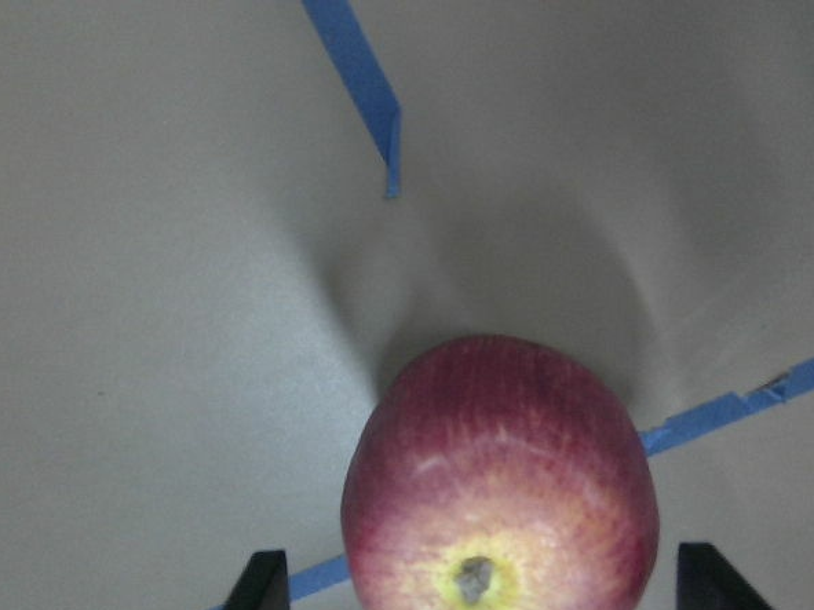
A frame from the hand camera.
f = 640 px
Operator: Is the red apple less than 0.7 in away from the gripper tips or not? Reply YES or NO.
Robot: NO
